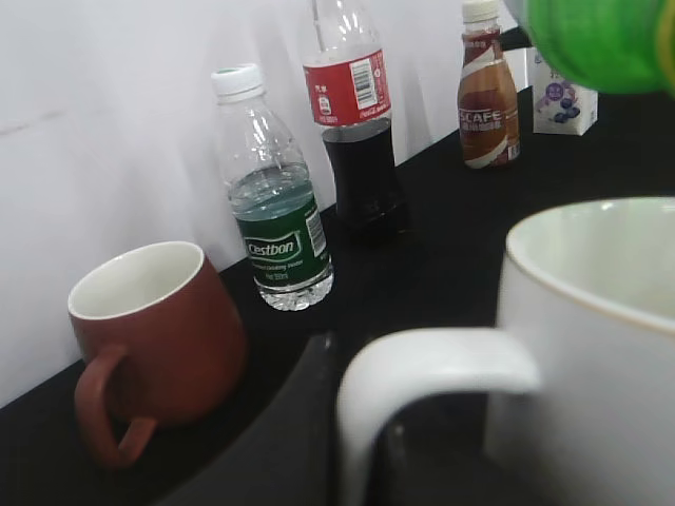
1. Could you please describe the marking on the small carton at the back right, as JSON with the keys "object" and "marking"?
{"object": "small carton", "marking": "a picture of dark blue-purple berries on a pale background"}
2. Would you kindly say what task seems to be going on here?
The gripper seems to be reaching toward or handling the white mug in the foreground, among other drink containers on a dark surface.
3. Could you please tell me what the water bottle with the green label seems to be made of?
Clear plastic
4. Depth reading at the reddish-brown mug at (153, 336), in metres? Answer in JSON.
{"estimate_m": 0.248}
